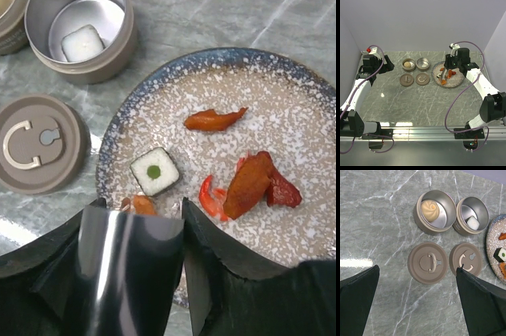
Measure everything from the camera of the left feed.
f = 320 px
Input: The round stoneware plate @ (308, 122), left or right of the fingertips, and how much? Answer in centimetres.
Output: Roughly 16.3 centimeters right.
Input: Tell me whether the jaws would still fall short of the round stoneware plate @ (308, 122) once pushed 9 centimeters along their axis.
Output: yep
